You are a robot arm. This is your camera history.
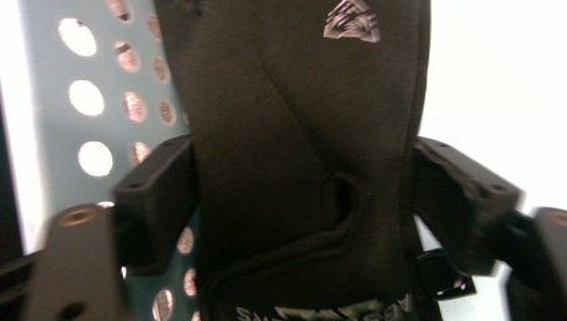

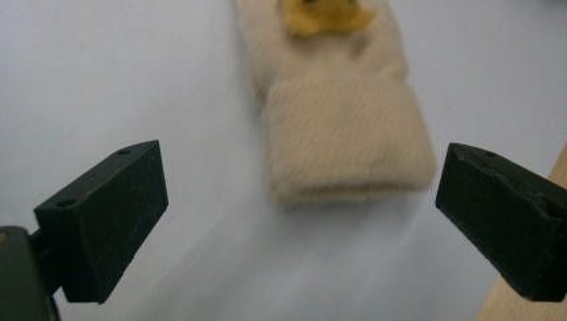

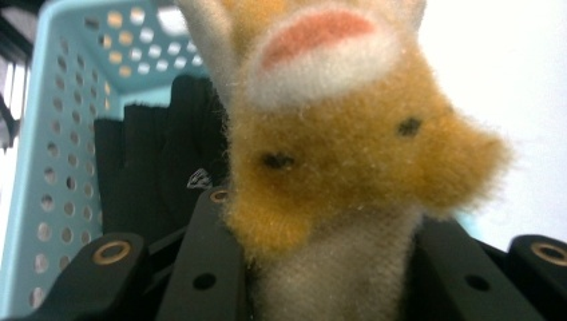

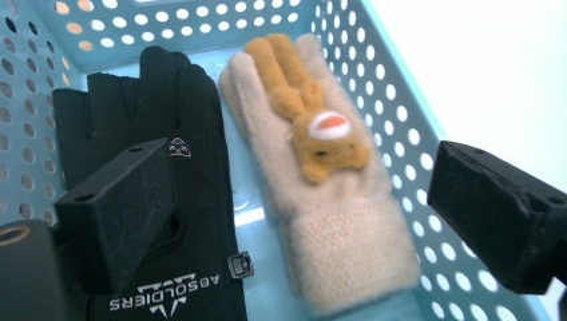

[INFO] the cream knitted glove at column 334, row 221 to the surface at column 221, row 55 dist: 0.171m
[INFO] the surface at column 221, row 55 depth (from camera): 0.247m
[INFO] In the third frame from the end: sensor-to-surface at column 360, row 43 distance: 0.156m
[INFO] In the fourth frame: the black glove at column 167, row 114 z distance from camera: 0.184m
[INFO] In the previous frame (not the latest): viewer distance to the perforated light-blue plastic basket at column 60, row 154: 0.171m
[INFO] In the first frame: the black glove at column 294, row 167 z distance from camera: 0.091m
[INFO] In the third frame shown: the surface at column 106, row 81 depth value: 0.233m
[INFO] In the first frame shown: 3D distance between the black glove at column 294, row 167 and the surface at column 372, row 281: 0.043m
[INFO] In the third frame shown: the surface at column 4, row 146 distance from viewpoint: 0.215m
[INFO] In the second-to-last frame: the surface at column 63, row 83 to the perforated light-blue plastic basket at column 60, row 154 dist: 0.048m
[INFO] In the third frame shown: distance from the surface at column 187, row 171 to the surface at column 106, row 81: 0.117m
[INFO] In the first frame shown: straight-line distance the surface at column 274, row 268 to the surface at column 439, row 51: 0.101m
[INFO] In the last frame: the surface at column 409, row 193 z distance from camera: 0.170m
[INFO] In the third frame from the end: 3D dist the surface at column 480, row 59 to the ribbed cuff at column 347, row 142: 0.151m
